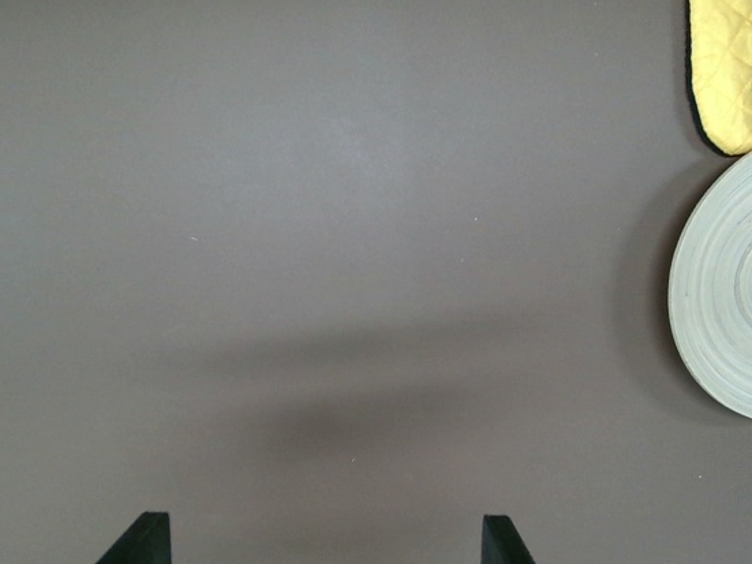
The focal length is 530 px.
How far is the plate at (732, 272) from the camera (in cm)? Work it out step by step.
Real size ≈ 24.2 cm
Opposite edges: (731, 167), (731, 409)
Apparent size = 409 - 167 = 242 px
Depth = focal length * real size / apparent size = 530 * 24.2 / 242 = 53.0 cm
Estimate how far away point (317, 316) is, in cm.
53.9
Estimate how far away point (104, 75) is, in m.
0.50
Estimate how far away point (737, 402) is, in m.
0.54
